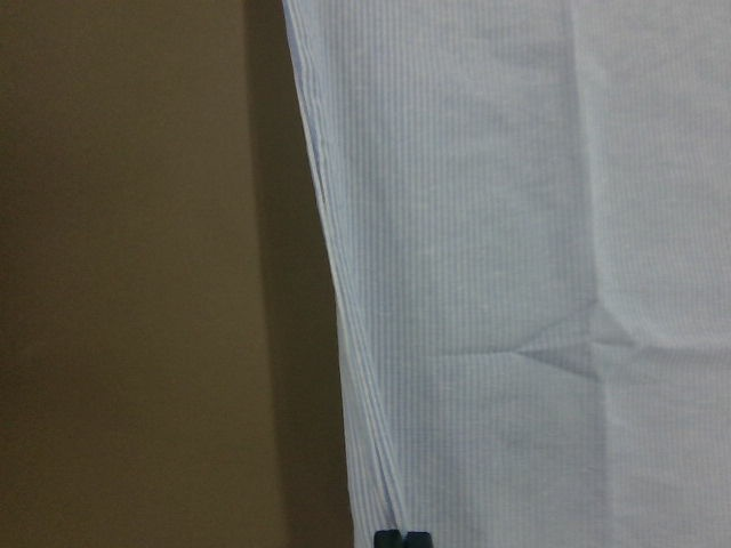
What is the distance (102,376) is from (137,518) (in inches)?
1.92

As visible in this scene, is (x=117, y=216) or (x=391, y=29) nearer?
(x=117, y=216)

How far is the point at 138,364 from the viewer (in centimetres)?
18.2

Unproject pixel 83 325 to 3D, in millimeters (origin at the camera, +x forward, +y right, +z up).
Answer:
(181, -96, -17)

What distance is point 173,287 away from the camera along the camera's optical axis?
18.7 centimetres

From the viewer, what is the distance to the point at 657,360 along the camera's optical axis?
0.678 ft

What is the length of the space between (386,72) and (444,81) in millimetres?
24

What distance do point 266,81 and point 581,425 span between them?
0.577 ft

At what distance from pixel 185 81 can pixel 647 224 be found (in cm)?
19.0

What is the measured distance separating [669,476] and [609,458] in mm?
26

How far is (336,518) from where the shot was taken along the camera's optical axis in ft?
0.60

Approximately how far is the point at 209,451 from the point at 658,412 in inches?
6.59

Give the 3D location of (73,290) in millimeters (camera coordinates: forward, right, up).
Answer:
(183, -101, -5)

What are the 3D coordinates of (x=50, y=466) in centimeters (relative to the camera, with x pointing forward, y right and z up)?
(17.4, -10.3, -6.2)

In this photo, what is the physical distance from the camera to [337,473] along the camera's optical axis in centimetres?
18.6

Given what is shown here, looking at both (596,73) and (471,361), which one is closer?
(471,361)

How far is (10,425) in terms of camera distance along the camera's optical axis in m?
0.17

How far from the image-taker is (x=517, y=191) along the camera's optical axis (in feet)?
0.69

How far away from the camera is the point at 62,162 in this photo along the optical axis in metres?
0.19

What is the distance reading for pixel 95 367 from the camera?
18.0 cm
